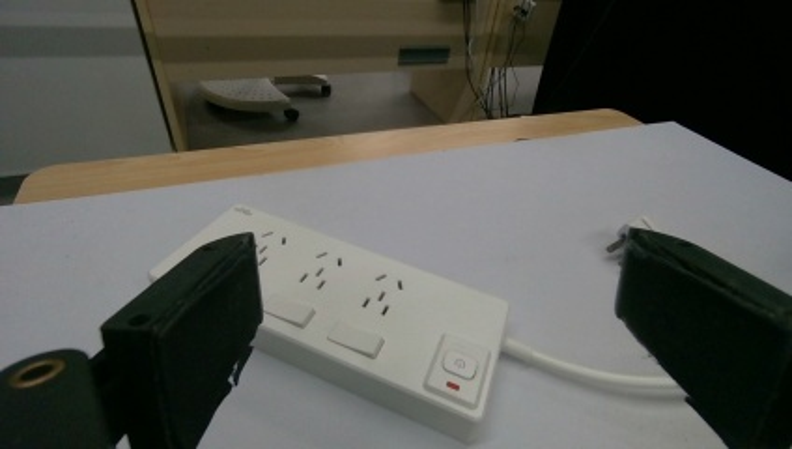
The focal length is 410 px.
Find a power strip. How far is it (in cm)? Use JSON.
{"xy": [380, 326], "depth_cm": 23.6}
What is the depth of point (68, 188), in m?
0.375
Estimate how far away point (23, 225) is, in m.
0.302
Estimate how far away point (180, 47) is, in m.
1.213
